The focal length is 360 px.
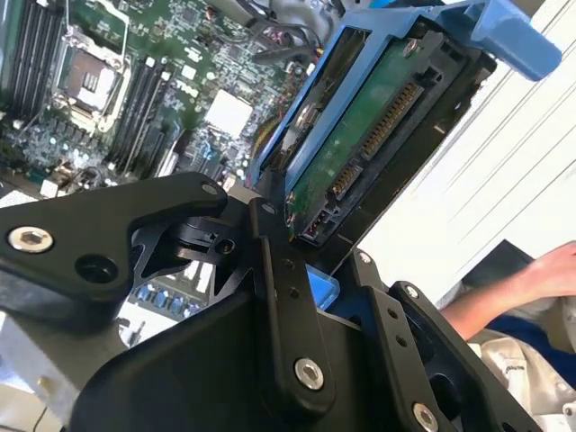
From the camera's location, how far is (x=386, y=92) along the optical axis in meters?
0.11

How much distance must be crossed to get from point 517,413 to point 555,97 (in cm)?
50.2

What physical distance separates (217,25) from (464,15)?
35.8 centimetres

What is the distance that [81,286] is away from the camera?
62 mm

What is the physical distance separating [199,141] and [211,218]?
0.37 meters

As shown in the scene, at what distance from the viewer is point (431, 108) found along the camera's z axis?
10.0cm

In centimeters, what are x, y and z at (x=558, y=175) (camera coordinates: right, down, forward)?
(39.3, -5.5, 50.9)

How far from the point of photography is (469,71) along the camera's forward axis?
9.4 centimetres

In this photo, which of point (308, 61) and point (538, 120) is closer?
point (308, 61)

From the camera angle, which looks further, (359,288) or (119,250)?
(359,288)

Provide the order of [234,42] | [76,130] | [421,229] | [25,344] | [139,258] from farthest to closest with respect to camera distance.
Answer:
[421,229], [76,130], [234,42], [139,258], [25,344]

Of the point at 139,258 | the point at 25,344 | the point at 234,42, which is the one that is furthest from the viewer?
the point at 234,42

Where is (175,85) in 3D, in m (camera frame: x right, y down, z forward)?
(-0.132, -0.152, 0.420)

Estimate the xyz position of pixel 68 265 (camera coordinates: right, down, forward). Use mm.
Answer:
(-39, 9, 64)

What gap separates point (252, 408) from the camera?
63 millimetres

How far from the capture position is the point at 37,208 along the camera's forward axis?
2.81 inches

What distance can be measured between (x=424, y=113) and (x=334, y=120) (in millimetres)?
40

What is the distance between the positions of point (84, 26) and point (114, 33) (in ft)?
0.11

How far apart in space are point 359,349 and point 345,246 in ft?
0.13

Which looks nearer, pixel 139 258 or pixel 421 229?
pixel 139 258

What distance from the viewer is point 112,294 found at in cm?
6.4

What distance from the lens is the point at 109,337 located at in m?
0.07

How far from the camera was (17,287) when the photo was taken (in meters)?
0.06
